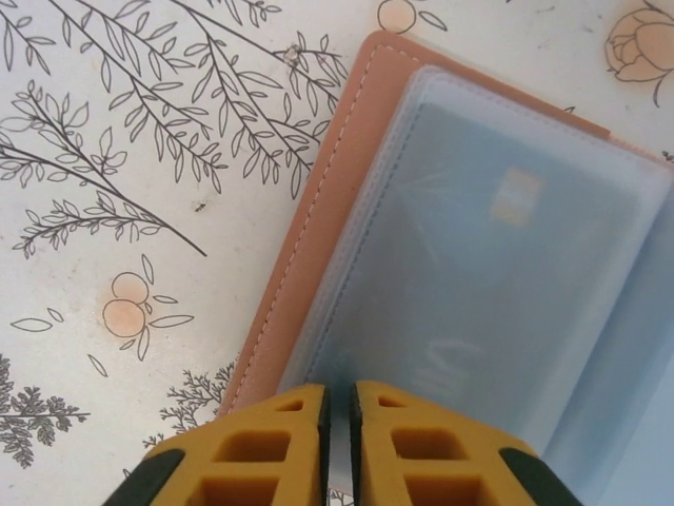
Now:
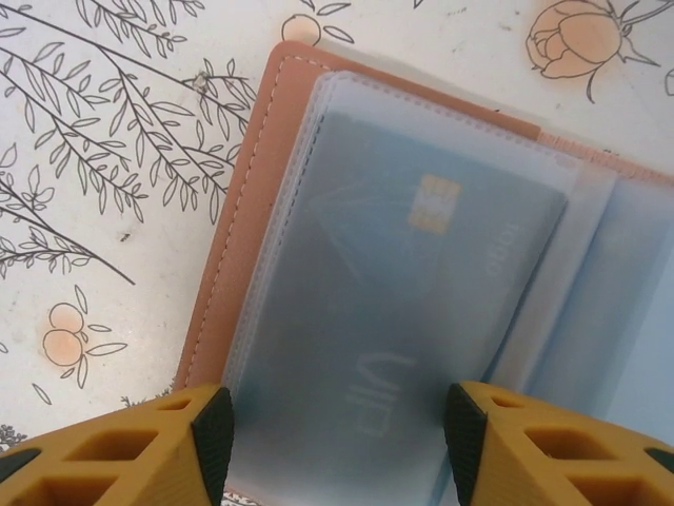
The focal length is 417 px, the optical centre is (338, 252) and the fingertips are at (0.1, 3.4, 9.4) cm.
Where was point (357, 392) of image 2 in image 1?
[423, 376]
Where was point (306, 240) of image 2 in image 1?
[393, 224]
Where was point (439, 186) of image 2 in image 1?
[523, 180]
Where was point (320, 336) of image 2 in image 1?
[398, 315]
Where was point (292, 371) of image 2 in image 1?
[368, 348]
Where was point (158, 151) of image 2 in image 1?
[242, 121]
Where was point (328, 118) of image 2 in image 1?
[424, 108]
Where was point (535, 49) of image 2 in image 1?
[612, 52]
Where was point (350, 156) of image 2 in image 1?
[441, 144]
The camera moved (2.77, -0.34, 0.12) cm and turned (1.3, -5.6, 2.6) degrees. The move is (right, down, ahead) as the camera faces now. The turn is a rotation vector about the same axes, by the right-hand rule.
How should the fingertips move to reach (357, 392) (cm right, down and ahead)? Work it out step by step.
In image 1: (423, 376)
Lens distortion: small
With the camera's turn undone = (423, 376) rotated by (-1.3, 5.6, -2.6) degrees = (473, 385)
Shift in x = 473 - 357 = 116 px
Pixels from centre = 473 - 338 = 135 px
Depth = (focal length · move right - pixels from centre · move ahead) / shift = (417 · 2.77 - 135 · 0.12) / 116 = (1155.09 - 16.2) / 116 = 1138.89 / 116 = 9.8 cm
Right of the camera = (x - centre x) · depth / focal length = (357 - 338) · 9.8 / 417 = 0.4 cm
Down from the camera = (y - centre y) · depth / focal length = (392 - 252) · 9.8 / 417 = 3.3 cm
Offset = (right, down, depth) - fingertips = (0.4, 3.3, 9.8) - (0.1, 3.4, 9.4) = (0.3, -0.1, 0.4) cm
Between the fingers? yes
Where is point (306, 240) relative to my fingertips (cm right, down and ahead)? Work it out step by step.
In image 1: (393, 224)
Lens distortion: small
With the camera's turn undone = (393, 224) rotated by (-1.3, 5.6, -2.6) degrees = (434, 230)
Shift in x = 434 - 306 = 128 px
Pixels from centre = 434 - 338 = 96 px
Depth = (focal length · move right - pixels from centre · move ahead) / shift = (417 · 2.77 - 96 · 0.12) / 128 = (1155.09 - 11.52) / 128 = 1143.57 / 128 = 8.9 cm
Right of the camera = (x - centre x) · depth / focal length = (306 - 338) · 8.9 / 417 = -0.7 cm
Down from the camera = (y - centre y) · depth / focal length = (240 - 252) · 8.9 / 417 = -0.3 cm
Offset = (right, down, depth) - fingertips = (-0.7, -0.3, 8.9) - (0.1, 3.4, 9.4) = (-0.8, -3.7, -0.5) cm
Between the fingers? no
